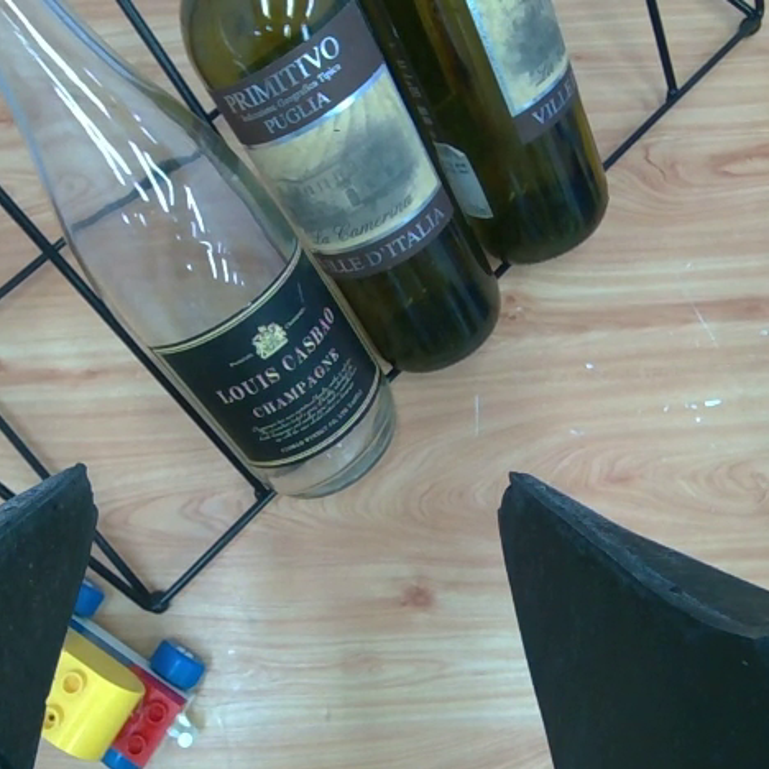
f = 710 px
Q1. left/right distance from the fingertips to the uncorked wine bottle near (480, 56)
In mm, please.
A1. 78mm right

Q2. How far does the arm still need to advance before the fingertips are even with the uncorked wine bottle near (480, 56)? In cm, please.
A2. 22.7cm

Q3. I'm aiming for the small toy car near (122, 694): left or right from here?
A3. left

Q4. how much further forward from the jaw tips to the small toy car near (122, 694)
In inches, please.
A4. 0.3in

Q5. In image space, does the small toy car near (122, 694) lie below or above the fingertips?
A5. below

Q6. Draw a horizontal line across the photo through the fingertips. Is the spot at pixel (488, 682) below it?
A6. yes

